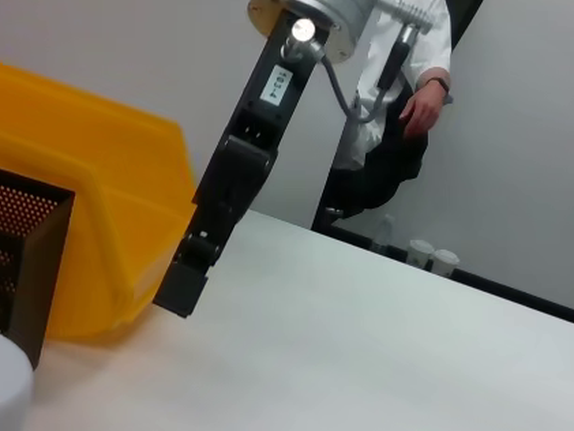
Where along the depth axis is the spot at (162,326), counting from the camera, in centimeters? Depth: 55.0 cm.
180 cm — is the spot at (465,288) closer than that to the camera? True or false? True.
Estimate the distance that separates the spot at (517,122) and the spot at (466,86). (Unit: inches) Close to 7.8 in.
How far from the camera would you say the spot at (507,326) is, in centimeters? The camera is 72.4 cm from the spot at (507,326).
